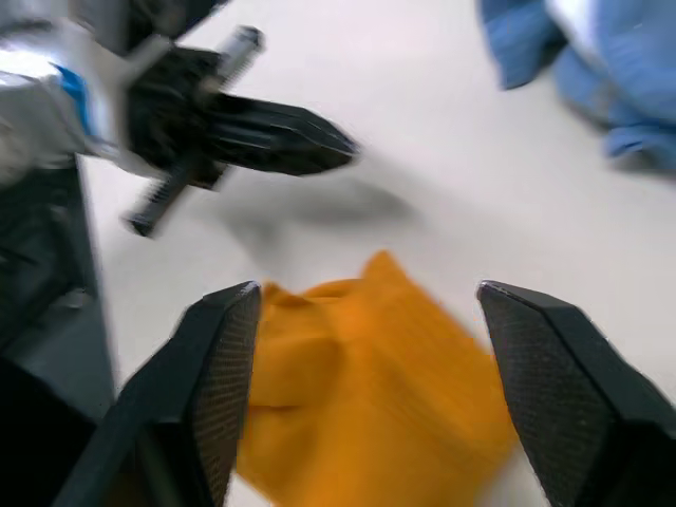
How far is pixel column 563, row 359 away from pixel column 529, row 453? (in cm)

2.3 cm

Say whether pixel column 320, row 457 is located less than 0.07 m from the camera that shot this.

No

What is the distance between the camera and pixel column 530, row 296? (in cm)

About 8.4 cm from the camera.

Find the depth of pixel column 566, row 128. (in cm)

Around 20.6 cm.

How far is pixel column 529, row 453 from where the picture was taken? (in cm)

Approximately 7.7 cm.

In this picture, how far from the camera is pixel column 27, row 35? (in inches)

8.2 in, roughly.

